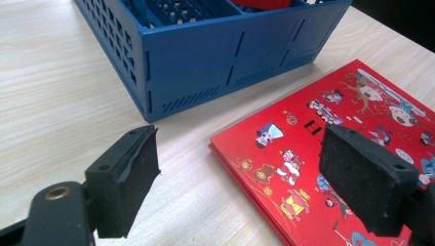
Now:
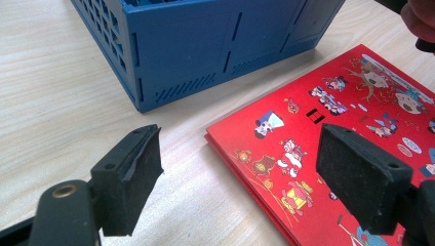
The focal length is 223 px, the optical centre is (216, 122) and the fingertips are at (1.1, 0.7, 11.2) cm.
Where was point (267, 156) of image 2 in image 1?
[267, 165]
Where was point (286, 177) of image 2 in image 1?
[285, 185]
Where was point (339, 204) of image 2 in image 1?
[335, 211]
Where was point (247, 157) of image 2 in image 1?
[249, 165]
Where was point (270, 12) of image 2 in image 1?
[270, 31]
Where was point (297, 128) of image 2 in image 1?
[295, 139]
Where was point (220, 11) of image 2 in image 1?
[224, 31]
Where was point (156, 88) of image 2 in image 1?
[164, 100]
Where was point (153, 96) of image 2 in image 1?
[160, 108]
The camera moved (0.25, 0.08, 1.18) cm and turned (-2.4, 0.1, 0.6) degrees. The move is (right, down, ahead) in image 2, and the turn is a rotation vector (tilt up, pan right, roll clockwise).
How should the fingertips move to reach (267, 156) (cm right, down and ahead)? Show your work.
Same point in image 1: (267, 165)
Lens distortion: small
With the camera's turn undone = (267, 165) rotated by (2.4, -0.1, -0.6) degrees = (267, 155)
Parallax in y = 155 - 156 = -1 px, too small to triangulate
Depth ≈ 16.2 cm
Right of the camera = (x - centre x) × depth / focal length = (267 - 216) × 16.2 / 223 = 3.7 cm
Down from the camera = (y - centre y) × depth / focal length = (156 - 122) × 16.2 / 223 = 2.5 cm
Offset = (right, down, depth) - fingertips = (3.7, 2.5, 16.2) - (1.1, 0.7, 11.2) = (2.6, 1.8, 5.0) cm
Between the fingers? no
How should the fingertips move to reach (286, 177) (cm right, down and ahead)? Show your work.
Same point in image 1: (285, 185)
Lens distortion: small
With the camera's turn undone = (285, 185) rotated by (2.4, -0.1, -0.6) degrees = (284, 174)
Parallax in y = 174 - 177 = -3 px, too small to triangulate
Depth ≈ 15.5 cm
Right of the camera = (x - centre x) × depth / focal length = (286 - 216) × 15.5 / 223 = 4.9 cm
Down from the camera = (y - centre y) × depth / focal length = (177 - 122) × 15.5 / 223 = 3.8 cm
Offset = (right, down, depth) - fingertips = (4.9, 3.8, 15.5) - (1.1, 0.7, 11.2) = (3.8, 3.1, 4.3) cm
Between the fingers? no
